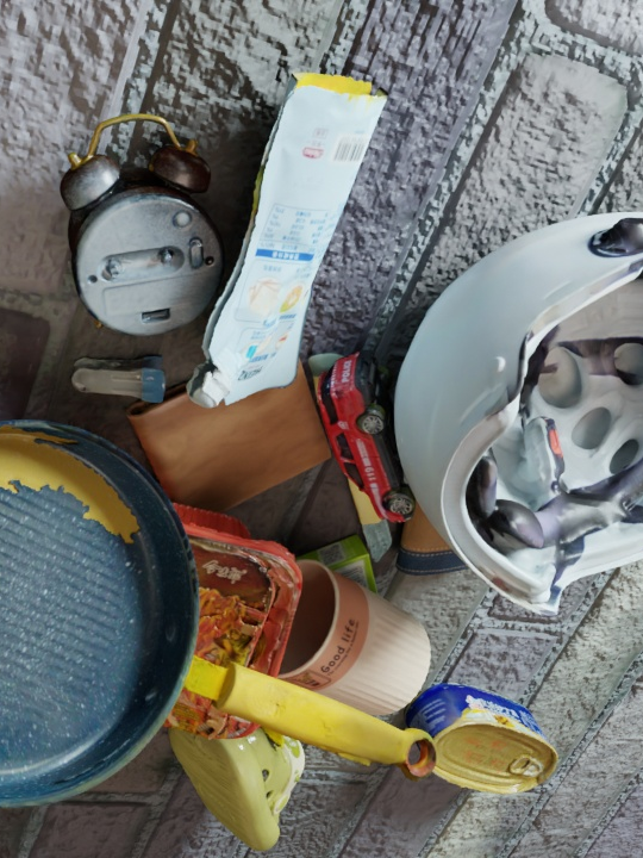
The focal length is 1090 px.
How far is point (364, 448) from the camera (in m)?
0.680
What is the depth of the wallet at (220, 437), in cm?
71.0
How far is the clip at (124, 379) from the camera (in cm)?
66.3
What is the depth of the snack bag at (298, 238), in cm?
60.5
